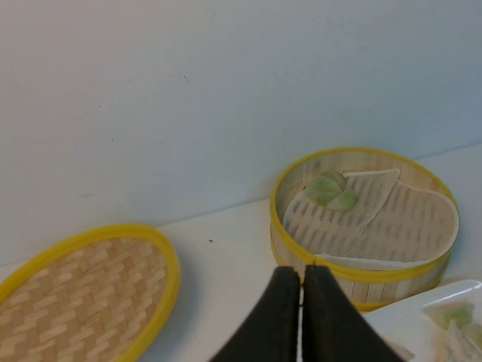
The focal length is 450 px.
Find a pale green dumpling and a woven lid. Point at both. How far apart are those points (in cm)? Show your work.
Pale green dumpling: at (453, 312), depth ≈ 57.2 cm
Woven lid: at (73, 317), depth ≈ 55.0 cm
Offset in the image plane ≈ 46.6 cm
Depth offset = 57.2 − 55.0 = 2.2 cm
Total distance = √(offset in the image plane² + depth offset²) = √(46.6² + 2.2²) = 46.7 cm
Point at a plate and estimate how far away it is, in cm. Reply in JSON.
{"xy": [399, 322], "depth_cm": 56.7}
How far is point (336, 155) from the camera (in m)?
0.732
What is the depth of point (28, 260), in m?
0.647
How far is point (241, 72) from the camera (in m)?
0.588
